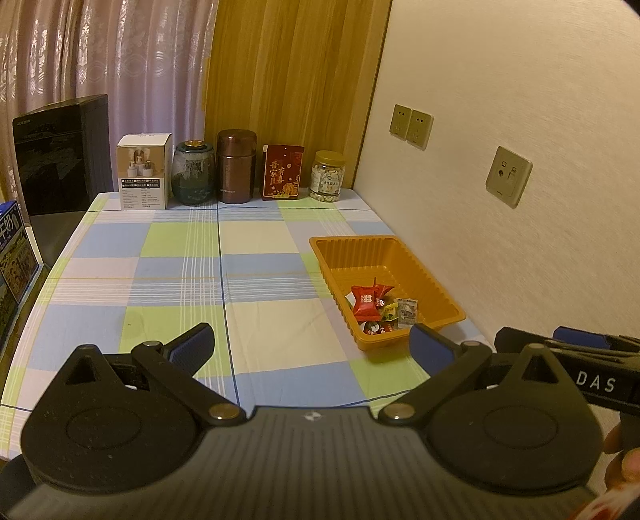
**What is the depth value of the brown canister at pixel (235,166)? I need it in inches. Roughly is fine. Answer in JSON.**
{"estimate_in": 30}

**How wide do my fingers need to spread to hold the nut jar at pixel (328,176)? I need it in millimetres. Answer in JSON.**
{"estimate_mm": 98}

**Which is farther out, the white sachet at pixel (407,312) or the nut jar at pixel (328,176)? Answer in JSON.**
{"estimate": "nut jar"}

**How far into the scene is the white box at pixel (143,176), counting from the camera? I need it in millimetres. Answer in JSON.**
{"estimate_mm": 663}

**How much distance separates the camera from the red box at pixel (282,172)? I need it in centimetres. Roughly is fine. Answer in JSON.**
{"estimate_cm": 82}

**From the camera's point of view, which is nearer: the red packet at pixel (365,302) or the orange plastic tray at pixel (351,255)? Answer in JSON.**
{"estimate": "red packet"}

